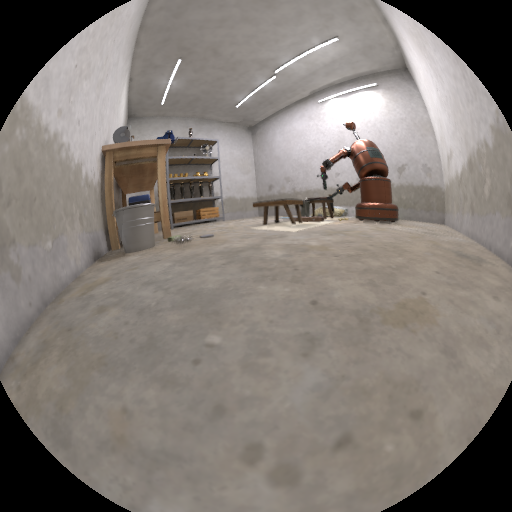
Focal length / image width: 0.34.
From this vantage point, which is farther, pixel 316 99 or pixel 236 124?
pixel 236 124

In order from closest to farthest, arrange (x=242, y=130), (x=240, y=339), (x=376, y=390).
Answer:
(x=376, y=390) → (x=240, y=339) → (x=242, y=130)

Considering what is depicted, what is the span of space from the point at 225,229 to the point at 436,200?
9.085ft

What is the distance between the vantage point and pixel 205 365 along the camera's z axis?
0.132 m

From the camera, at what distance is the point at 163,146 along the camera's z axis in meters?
1.117

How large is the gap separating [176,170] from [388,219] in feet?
12.089

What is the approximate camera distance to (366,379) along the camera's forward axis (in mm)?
93

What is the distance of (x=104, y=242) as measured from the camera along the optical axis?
93.6 centimetres

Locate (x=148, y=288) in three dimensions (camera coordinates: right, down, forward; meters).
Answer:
(-0.230, 0.070, 0.314)

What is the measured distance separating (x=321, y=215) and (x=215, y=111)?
10.681 ft

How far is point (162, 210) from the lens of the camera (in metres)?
1.244

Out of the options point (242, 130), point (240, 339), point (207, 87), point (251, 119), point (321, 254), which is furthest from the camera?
point (242, 130)

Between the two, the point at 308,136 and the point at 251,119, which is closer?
the point at 308,136

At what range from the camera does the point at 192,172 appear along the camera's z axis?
10.554 feet

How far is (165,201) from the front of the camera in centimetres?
124.5

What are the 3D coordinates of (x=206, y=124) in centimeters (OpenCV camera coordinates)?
(-117.0, -310.9, 310.9)

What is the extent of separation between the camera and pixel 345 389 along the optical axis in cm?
9.1

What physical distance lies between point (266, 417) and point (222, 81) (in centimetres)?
359.4

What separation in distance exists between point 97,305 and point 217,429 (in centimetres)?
33.2

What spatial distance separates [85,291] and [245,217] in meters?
4.086

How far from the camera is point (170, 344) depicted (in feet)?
0.518

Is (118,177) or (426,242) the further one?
(118,177)

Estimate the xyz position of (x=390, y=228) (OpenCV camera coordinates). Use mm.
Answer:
(943, -193, 935)
